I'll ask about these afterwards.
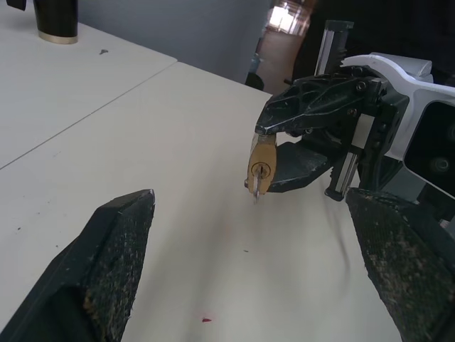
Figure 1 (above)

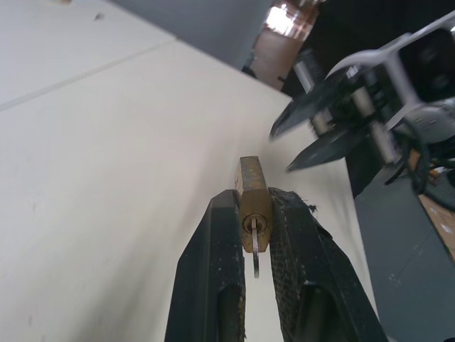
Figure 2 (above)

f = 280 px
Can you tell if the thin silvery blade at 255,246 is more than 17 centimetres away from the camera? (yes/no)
No

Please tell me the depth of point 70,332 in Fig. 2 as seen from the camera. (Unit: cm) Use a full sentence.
Seen from the camera, point 70,332 in Fig. 2 lies at a depth of 14.9 centimetres.

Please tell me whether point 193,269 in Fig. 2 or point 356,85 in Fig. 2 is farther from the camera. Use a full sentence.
Between point 193,269 in Fig. 2 and point 356,85 in Fig. 2, the greater distance from the camera belongs to point 356,85 in Fig. 2.

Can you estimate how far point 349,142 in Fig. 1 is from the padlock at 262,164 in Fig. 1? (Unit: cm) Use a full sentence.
In the real scene, the padlock at 262,164 in Fig. 1 and point 349,142 in Fig. 1 are separated by 6.8 centimetres, point to point.

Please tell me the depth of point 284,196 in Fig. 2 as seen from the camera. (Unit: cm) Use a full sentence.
The camera depth at point 284,196 in Fig. 2 is 8.8 centimetres.

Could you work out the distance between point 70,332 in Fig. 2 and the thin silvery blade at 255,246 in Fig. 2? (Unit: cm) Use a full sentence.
A straight line from point 70,332 in Fig. 2 to the thin silvery blade at 255,246 in Fig. 2 would be 12.7 centimetres long.

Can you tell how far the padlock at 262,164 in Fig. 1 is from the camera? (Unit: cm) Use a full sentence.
The range from the camera to the padlock at 262,164 in Fig. 1 is 12.3 centimetres.

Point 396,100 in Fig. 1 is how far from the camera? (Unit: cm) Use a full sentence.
Seen from the camera, point 396,100 in Fig. 1 lies at a depth of 14.0 centimetres.

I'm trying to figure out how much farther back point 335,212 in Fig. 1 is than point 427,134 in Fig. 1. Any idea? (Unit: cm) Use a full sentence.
The additional distance from the camera to point 335,212 in Fig. 1, beyond point 427,134 in Fig. 1, is 19.8 centimetres.

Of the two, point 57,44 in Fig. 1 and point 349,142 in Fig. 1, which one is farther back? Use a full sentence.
Of point 57,44 in Fig. 1 and point 349,142 in Fig. 1, the more remote from the camera is point 57,44 in Fig. 1.

